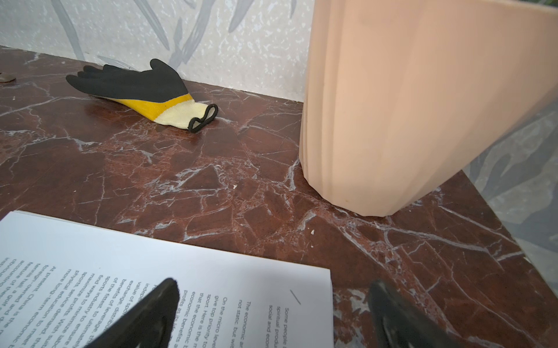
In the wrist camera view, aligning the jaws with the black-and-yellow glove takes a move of 7.4 inches to the left and 2.4 inches up.
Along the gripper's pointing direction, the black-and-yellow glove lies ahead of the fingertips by 10.3 inches.
